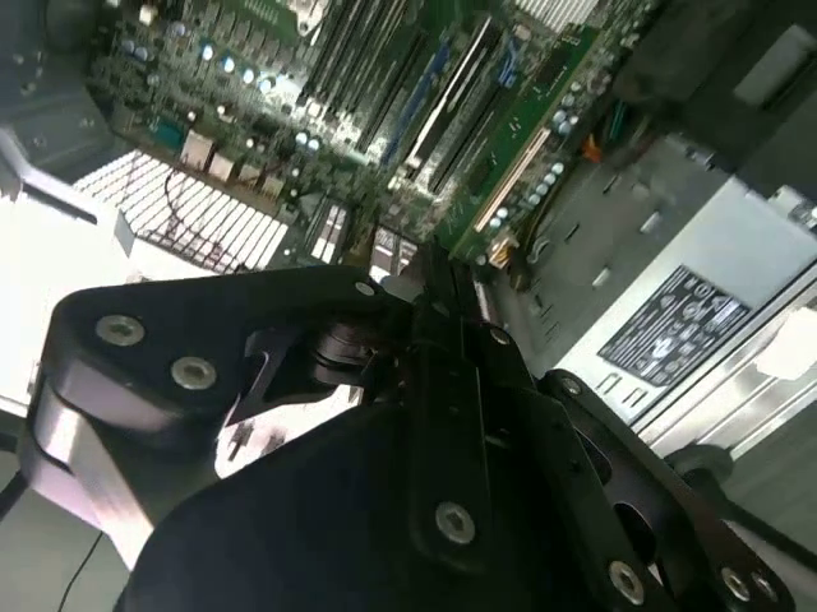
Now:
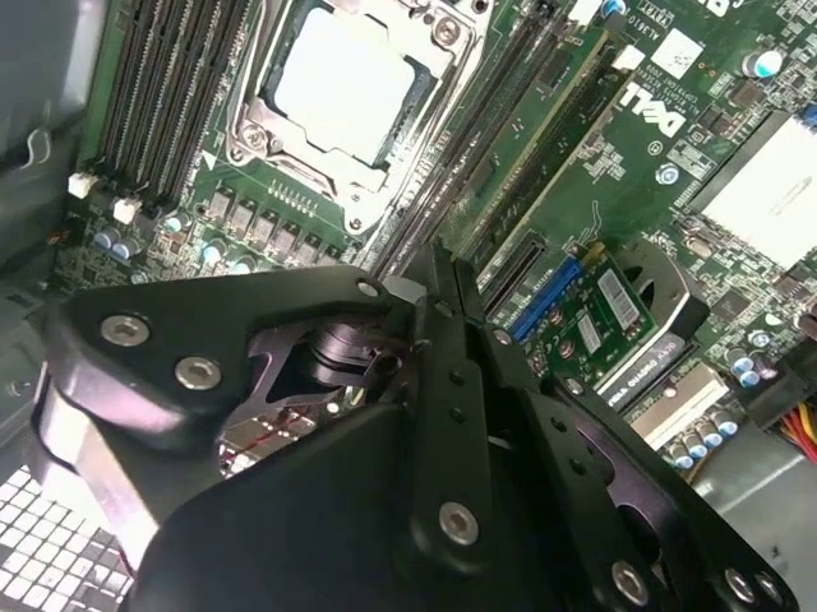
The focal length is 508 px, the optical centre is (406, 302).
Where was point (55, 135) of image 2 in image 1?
out of view
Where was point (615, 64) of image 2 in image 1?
out of view
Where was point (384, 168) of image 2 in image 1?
out of view
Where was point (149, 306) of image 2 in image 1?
on the gripper
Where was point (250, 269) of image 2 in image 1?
[234, 63]
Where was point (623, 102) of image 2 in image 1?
out of view
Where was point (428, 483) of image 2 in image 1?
on the gripper
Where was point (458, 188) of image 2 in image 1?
out of view
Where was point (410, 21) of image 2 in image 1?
out of view
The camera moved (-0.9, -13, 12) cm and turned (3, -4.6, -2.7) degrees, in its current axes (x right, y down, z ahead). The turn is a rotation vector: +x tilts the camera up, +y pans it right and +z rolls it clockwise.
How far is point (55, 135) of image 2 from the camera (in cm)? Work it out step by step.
Match in image 1: out of view, so can't triangulate
Depth by eye ~ 20.4 cm
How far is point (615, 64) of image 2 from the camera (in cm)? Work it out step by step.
Match in image 1: out of view, so can't triangulate
Depth by eye ~ 15.9 cm
